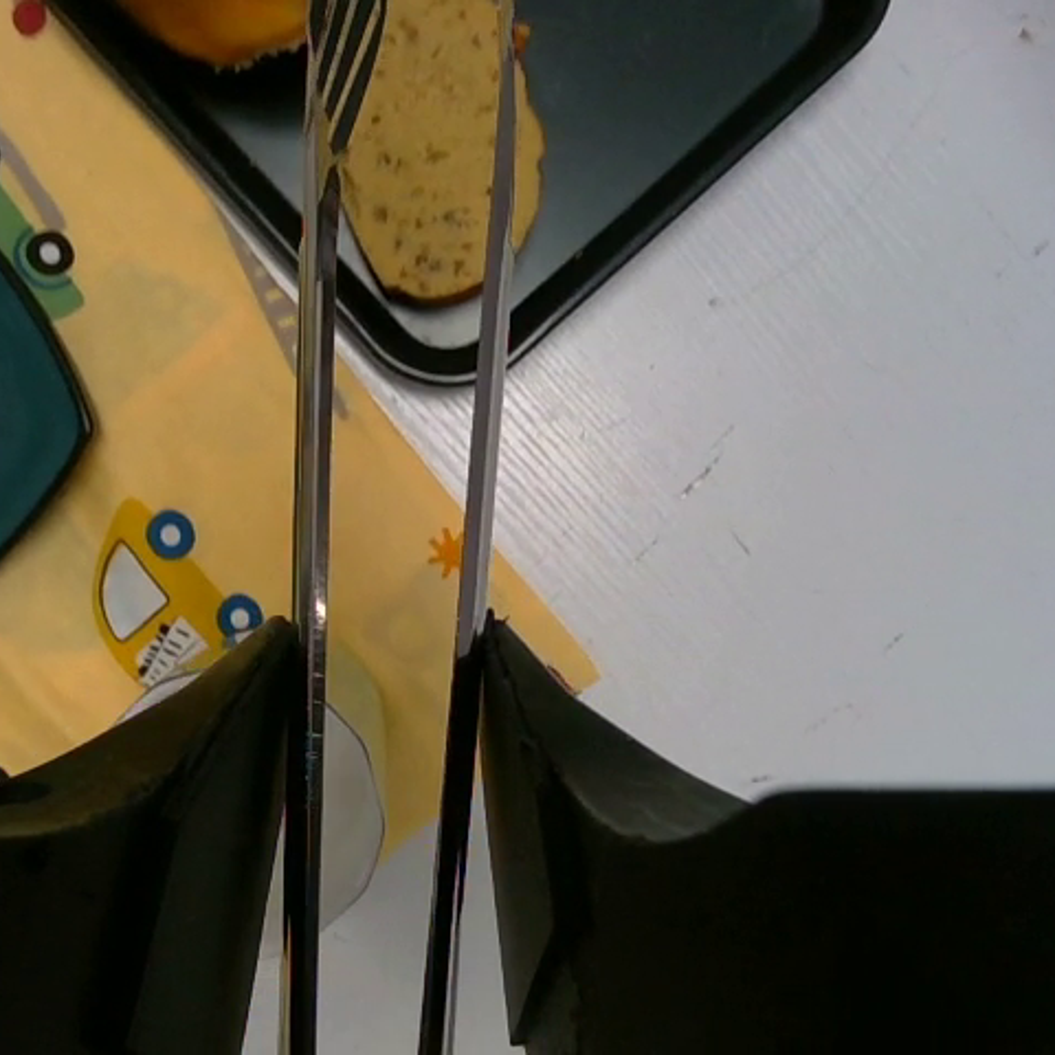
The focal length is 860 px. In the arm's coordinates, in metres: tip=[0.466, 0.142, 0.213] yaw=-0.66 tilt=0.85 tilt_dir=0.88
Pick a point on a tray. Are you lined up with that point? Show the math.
Tray: at (656, 93)
Where the gripper would land if lowered vertically: (396, 566)
Gap right in the picture ≈ 0.098 m
Gap up in the picture ≈ 0.181 m
Picture right, in the arm's axes = (cos(yaw), sin(yaw)) = (cos(-0.66), sin(-0.66)) = (0.790, -0.613)
Picture up, in the arm's axes = (-sin(yaw), cos(yaw)) = (0.613, 0.790)
Move = gap right × picture right + gap up × picture up = 0.098 × (0.790, -0.613) + 0.181 × (0.613, 0.790) = (0.188, 0.083) m
New position = tip + move = (0.466, 0.142) + (0.188, 0.083) = (0.654, 0.225) m
Distance to move = √(0.188² + 0.083²) = 0.206 m
Lined up (within 0.02 m)? 0.206 ≥ 0.02, so no
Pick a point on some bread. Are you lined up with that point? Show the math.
Bread: at (416, 176)
Where the gripper would land if lowered vertically: (396, 566)
Gap right in the picture ≈ 0.007 m
Gap up in the picture ≈ 0.141 m
Picture right, in the arm's axes = (cos(yaw), sin(yaw)) = (cos(-0.66), sin(-0.66)) = (0.790, -0.613)
Picture up, in the arm's axes = (-sin(yaw), cos(yaw)) = (0.613, 0.790)
Move = gap right × picture right + gap up × picture up = 0.007 × (0.790, -0.613) + 0.141 × (0.613, 0.790) = (0.092, 0.107) m
New position = tip + move = (0.466, 0.142) + (0.092, 0.107) = (0.558, 0.249) m
Distance to move = √(0.092² + 0.107²) = 0.141 m
Lined up (within 0.02 m)? 0.141 ≥ 0.02, so no
